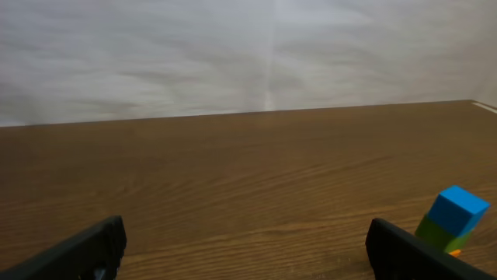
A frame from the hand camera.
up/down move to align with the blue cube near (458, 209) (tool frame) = 69 millimetres down
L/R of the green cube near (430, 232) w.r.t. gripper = Right
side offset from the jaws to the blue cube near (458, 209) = 173 millimetres to the right
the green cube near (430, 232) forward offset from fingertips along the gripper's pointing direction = 110 millimetres
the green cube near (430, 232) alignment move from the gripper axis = 168 millimetres to the right / 105 millimetres down
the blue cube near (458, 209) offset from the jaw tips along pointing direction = 100 millimetres
